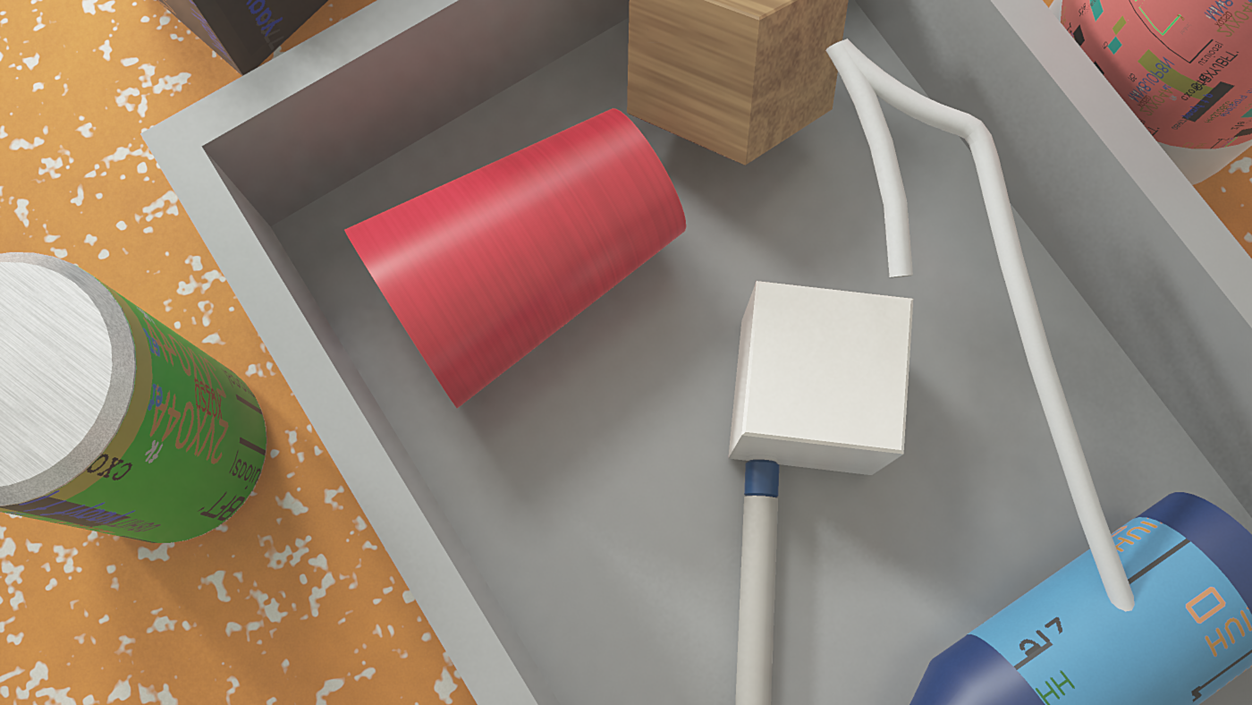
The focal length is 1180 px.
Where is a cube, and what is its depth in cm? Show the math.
Position in the image: (822, 378)
Edges: (737, 369), (907, 388)
Size in pixels = √((907 − 737)² + (388 − 369)²) = 171 px
Actual size ≈ 5.3 cm
Distance from the camera = focal length × actual size / size in pixels = 1180 × 5.3 / 171 = 36.6 cm
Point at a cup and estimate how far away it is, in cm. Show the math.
Position in the image: (520, 247)
Edges: (399, 320), (658, 158)
Size in pixels = √((658 − 399)² + (320 − 158)²) = 305 px
Actual size ≈ 9.6 cm
Distance from the camera = focal length × actual size / size in pixels = 1180 × 9.6 / 305 = 37.1 cm
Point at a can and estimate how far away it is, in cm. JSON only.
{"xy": [115, 412], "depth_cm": 29.4}
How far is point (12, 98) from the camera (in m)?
0.444
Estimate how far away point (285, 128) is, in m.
0.378
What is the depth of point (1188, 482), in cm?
40.7
